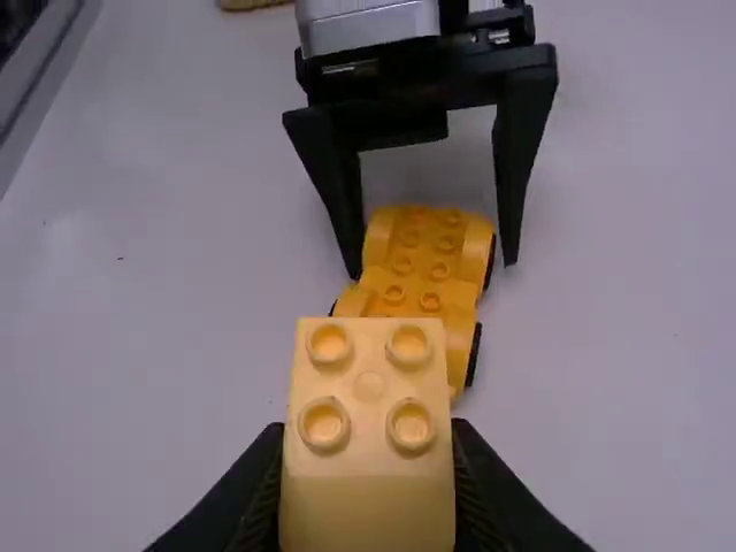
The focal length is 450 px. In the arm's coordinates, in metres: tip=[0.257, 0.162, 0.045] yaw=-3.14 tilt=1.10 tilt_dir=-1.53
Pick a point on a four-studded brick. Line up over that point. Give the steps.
Four-studded brick: pixel (370, 392)
Where the gripper would land: (372, 446)
Offset right in the image ≈ 0.000 m
Offset up in the image ≈ 0.009 m
Image right, in the arm's axes = (cos(yaw), sin(yaw)) = (cos(-3.14), sin(-3.14)) = (-1.000, -0.002)
Image up, in the arm's axes = (-sin(yaw), cos(yaw)) = (0.002, -1.000)
Move = offset right × image right + offset up × image up = 0.000 × (-1.000, -0.002) + 0.009 × (0.002, -1.000) = (0.000, -0.009) m
New position = tip + move = (0.257, 0.162) + (0.000, -0.009) = (0.257, 0.153) m
Distance to move = √(0.000² + (-0.009)²) = 0.009 m
Lined up already (within 0.02 m)? 0.009 < 0.02, so yes
